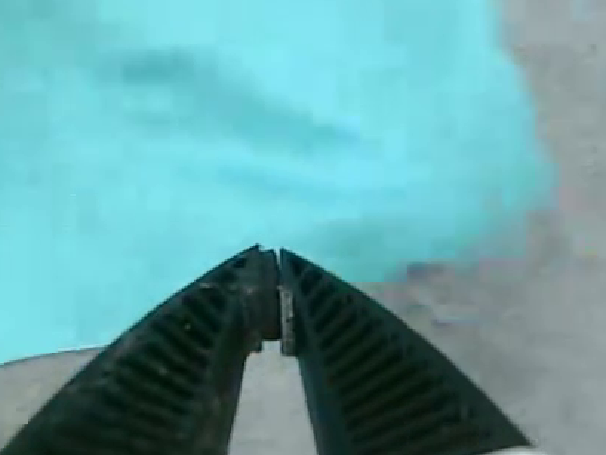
Operator: Who's farther from the camera here, point [529, 371] or point [245, 183]? Answer in a sentence.
Robot: Ranking point [529, 371] and point [245, 183] by depth, the farther comes out as point [529, 371].
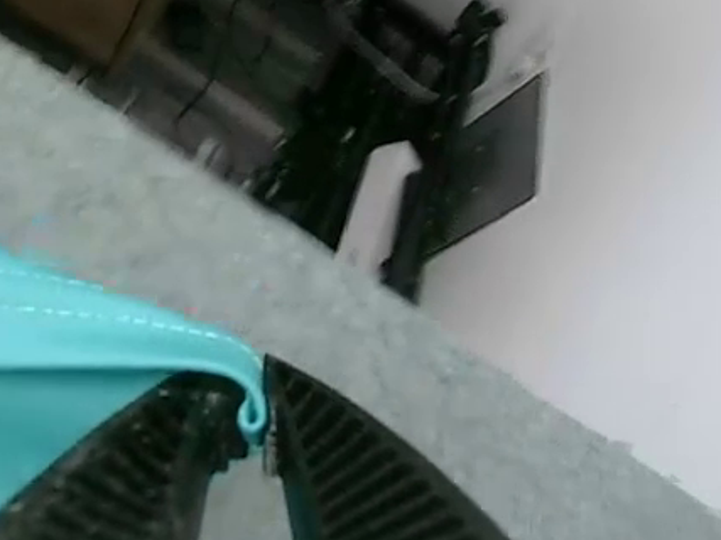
Operator: Who's farther from the camera here, point [424, 340] or point [156, 112]? Answer in a sentence.
Robot: Ranking point [424, 340] and point [156, 112] by depth, the farther comes out as point [156, 112].
